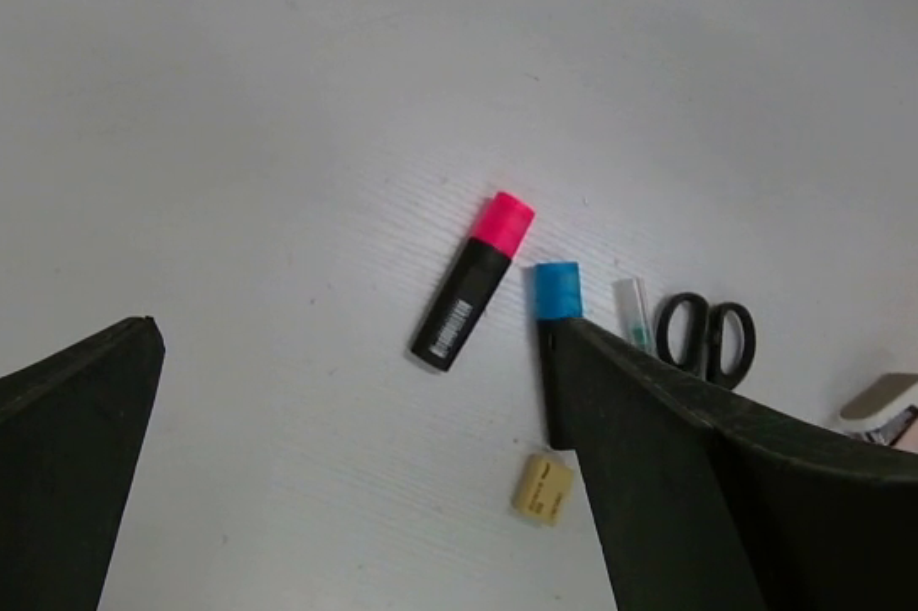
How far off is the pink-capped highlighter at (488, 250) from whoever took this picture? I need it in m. 0.362
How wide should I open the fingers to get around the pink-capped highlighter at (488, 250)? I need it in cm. 2.7
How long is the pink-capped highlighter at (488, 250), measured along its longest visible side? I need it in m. 0.102
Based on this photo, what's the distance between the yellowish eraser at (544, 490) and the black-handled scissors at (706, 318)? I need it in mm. 145
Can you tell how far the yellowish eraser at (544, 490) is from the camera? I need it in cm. 35.5
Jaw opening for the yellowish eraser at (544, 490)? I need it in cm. 2.4
